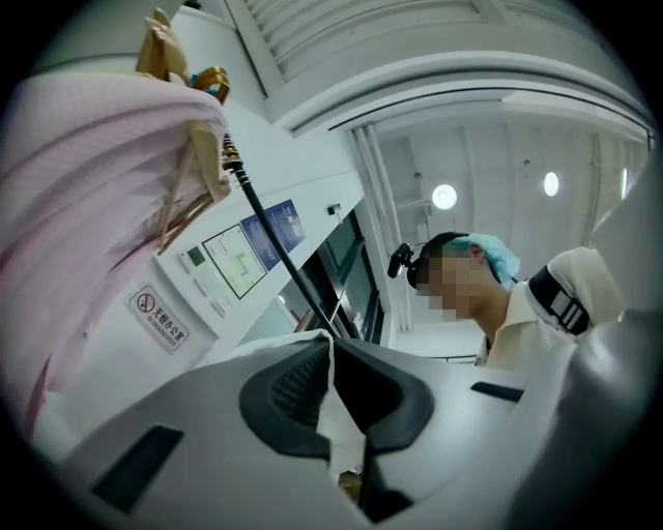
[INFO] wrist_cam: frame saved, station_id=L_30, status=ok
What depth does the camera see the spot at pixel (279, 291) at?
roughly 868 mm
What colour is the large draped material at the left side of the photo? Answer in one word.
Pink
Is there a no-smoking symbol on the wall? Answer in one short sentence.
Yes, a sign on the white wall shows a no-smoking symbol.
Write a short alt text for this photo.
A fisheye view from a grey gripper shows pink material on the left, signs on a white wall, and a person with a blurred face on the right.
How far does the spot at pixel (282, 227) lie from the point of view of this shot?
roughly 932 mm
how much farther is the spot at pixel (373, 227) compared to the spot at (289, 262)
roughly 2868 mm
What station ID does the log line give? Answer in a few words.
L_30
